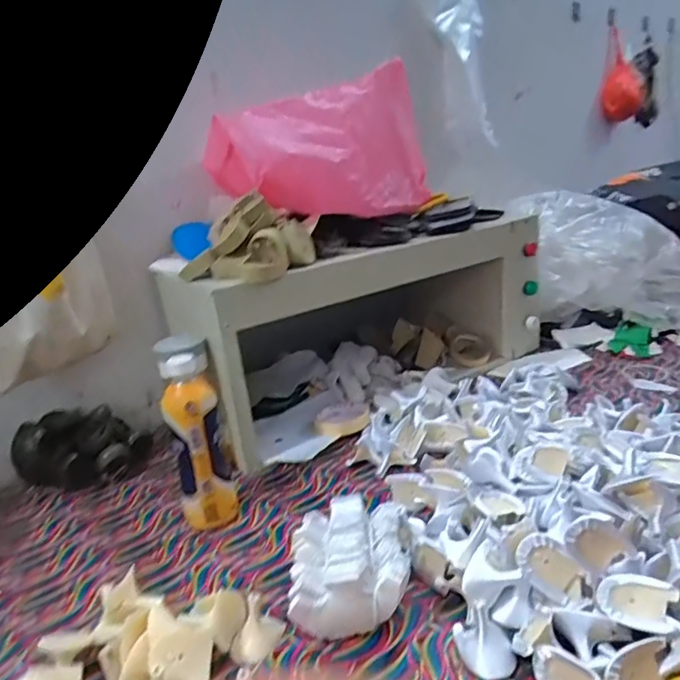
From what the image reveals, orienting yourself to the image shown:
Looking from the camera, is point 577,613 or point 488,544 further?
point 488,544

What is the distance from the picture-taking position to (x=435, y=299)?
1127 mm

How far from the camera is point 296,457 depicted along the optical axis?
2.670ft

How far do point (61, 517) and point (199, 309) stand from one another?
0.34 meters

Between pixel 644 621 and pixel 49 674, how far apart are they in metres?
0.49

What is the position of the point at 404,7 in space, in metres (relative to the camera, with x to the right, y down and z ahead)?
(0.149, -0.773, 1.254)

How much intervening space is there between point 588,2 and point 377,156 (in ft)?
3.89

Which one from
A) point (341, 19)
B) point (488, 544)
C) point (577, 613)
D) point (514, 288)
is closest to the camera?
point (577, 613)

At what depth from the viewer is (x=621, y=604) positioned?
448mm

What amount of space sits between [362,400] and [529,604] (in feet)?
1.54

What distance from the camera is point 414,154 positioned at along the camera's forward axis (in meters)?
1.01

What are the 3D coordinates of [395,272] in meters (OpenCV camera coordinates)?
(0.092, -0.113, 0.904)

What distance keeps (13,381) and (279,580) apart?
1.479 feet

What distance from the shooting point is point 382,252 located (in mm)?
881

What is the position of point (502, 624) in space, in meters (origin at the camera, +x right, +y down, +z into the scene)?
(0.147, 0.256, 0.486)

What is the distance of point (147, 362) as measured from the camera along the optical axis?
2.926 ft

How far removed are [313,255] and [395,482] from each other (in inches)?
13.72

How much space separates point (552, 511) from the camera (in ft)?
1.79

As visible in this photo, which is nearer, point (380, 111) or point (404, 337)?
point (380, 111)

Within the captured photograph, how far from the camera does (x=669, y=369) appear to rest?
0.97m

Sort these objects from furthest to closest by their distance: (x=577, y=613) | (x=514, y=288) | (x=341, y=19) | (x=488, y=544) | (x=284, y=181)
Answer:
(x=341, y=19), (x=514, y=288), (x=284, y=181), (x=488, y=544), (x=577, y=613)

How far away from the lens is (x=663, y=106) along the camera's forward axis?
6.954ft

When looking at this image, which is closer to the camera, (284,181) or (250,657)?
(250,657)
